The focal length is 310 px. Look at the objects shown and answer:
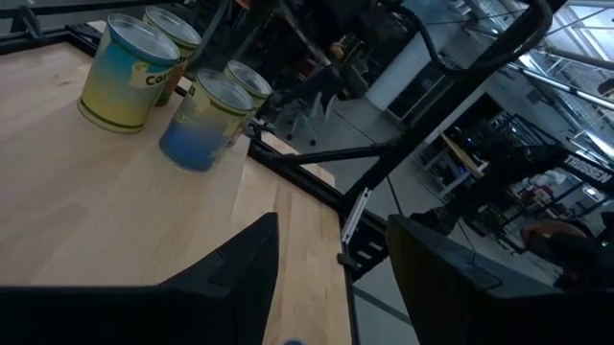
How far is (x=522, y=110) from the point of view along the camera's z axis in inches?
186.95

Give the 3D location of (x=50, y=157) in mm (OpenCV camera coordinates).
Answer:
(-216, -15, 256)

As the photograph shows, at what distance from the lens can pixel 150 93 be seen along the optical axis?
31.7 centimetres

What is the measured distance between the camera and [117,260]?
8.99 inches

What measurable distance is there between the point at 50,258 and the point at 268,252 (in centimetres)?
20.0

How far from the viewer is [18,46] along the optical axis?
1.701 feet

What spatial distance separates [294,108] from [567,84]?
4.008 meters

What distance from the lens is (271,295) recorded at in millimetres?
91

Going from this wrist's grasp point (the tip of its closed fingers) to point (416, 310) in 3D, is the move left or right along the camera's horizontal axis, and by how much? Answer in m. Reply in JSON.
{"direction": "right", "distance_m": 0.019}

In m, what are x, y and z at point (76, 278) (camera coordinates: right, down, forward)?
(-0.153, 0.068, 0.202)

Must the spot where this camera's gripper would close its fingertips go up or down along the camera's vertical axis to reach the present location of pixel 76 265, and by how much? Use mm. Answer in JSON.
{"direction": "down", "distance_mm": 42}

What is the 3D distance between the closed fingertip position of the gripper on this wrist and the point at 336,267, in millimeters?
572

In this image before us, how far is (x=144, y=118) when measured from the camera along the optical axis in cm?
34.0

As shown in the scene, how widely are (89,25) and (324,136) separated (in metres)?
2.852

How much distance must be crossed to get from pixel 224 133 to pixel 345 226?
0.502 m

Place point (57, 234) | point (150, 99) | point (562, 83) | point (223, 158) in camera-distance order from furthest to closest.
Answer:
1. point (562, 83)
2. point (223, 158)
3. point (150, 99)
4. point (57, 234)

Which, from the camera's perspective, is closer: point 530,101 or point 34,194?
point 34,194

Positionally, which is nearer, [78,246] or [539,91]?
[78,246]

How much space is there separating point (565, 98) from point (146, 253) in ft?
19.040

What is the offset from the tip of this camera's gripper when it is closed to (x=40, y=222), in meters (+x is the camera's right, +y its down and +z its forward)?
(-0.197, 0.014, 0.105)

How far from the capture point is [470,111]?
5.011 m

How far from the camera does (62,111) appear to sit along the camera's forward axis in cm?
30.0

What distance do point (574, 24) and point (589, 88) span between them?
3.090 ft

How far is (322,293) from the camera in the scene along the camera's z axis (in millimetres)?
570

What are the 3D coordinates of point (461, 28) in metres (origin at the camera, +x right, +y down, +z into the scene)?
(2.244, -2.161, 4.516)

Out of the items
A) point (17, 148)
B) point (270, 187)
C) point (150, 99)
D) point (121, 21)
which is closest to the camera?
point (17, 148)
